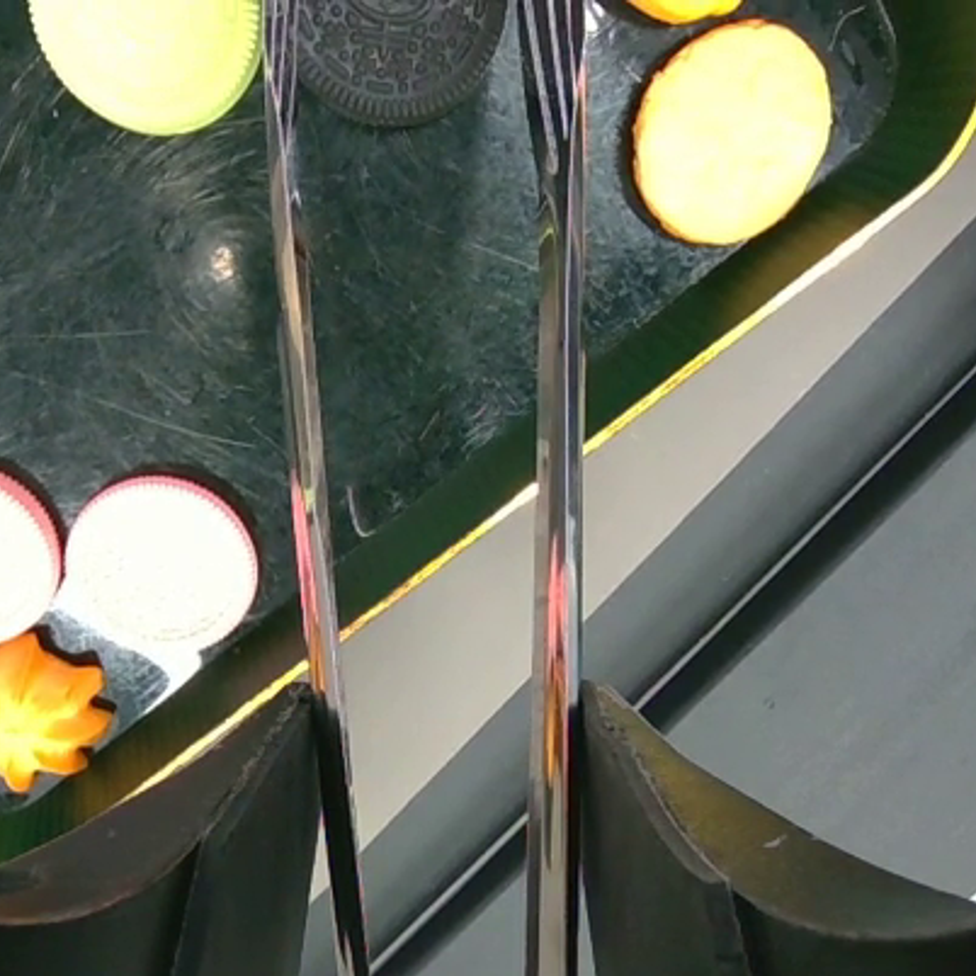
(1) Which image half, left or right, should the arm drop a lid in so it shares a side with the orange round cookie at x=732, y=134?
A: right
B: left
Solution: A: right
(2) Which side of centre would the orange round cookie at x=732, y=134 appear on in a copy of this photo wrongly mirrored left-to-right once, left or right?
A: right
B: left
Solution: B: left
(3) To make space for a caption beside the yellow-green cookie at x=151, y=49, away from the dark round cookie at x=399, y=54, should the image be padded on the right or left edge?
A: right
B: left
Solution: B: left
(4) Suppose the camera were aimed squarely at the dark round cookie at x=399, y=54. Which way, right or left, should it pan to center the yellow-green cookie at x=151, y=49?
A: right
B: left
Solution: B: left
